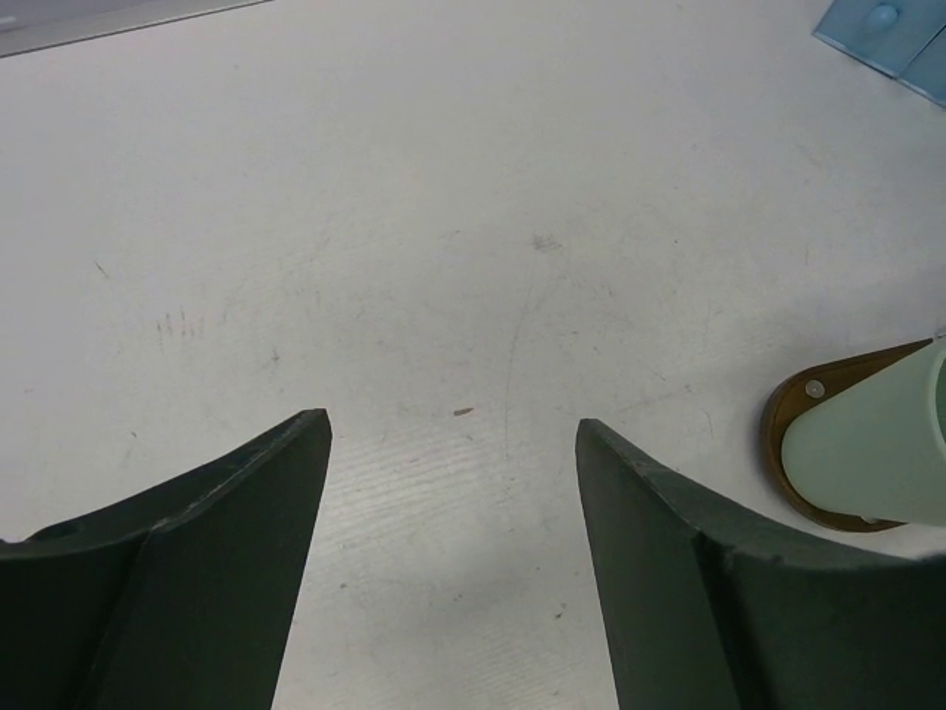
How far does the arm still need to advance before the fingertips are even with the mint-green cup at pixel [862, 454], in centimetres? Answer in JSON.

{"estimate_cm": 5.3}

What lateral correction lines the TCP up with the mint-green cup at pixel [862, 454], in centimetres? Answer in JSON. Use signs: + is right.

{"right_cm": 18.1}

